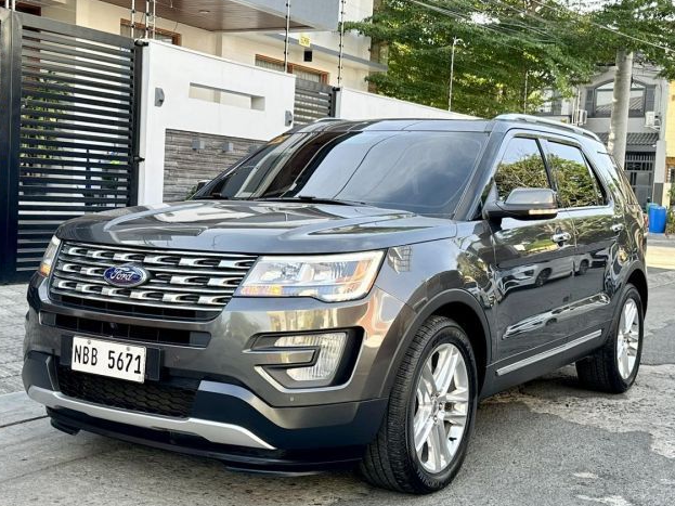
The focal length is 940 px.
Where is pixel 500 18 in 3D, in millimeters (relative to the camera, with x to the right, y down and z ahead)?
(4250, -6121, 24869)

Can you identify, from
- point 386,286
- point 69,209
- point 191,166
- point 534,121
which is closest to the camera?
point 386,286

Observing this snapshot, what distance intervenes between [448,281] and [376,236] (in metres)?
0.43

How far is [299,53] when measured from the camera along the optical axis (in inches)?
860

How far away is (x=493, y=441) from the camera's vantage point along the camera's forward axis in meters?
5.14

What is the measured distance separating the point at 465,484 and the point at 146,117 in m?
7.12

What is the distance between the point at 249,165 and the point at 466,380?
1.99 meters

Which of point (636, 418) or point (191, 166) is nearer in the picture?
point (636, 418)

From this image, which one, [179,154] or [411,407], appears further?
[179,154]

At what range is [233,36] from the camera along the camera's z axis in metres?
19.9

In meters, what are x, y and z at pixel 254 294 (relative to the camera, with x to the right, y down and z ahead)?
(-0.33, 0.16, 3.69)

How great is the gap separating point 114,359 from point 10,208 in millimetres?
5583

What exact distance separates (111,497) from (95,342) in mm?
703

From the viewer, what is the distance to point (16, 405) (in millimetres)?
5343

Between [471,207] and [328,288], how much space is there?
1.21 metres

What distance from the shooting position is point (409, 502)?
411 centimetres

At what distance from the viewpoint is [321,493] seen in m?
4.20

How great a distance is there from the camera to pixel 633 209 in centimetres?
687

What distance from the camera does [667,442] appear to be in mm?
5258

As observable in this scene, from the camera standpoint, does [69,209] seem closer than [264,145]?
No

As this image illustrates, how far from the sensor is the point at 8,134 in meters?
8.89

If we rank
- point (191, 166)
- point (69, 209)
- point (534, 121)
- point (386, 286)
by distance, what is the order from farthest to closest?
point (191, 166)
point (69, 209)
point (534, 121)
point (386, 286)

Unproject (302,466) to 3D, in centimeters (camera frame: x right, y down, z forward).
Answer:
(-14, 85, 374)
